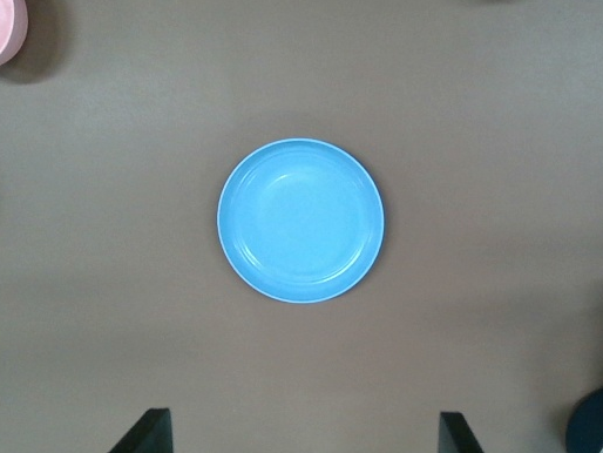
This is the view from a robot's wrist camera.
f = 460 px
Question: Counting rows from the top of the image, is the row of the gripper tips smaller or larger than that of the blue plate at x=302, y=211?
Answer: Larger.

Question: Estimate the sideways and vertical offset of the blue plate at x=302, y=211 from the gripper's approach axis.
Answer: 3.1 cm left / 7.0 cm up.

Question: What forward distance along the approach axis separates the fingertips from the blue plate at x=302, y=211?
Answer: About 39.9 cm.

